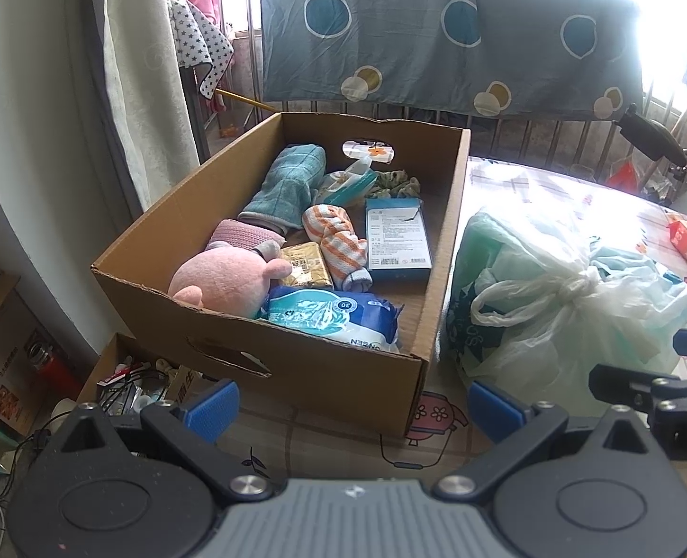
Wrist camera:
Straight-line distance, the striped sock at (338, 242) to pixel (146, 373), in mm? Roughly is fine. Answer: 596 mm
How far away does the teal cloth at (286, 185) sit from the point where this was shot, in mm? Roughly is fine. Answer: 426 mm
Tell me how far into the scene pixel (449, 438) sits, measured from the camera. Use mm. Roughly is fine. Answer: 249 mm
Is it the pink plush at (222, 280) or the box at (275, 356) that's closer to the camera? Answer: The box
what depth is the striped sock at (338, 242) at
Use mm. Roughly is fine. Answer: 369 mm
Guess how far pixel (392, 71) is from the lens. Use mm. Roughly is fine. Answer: 1349 mm
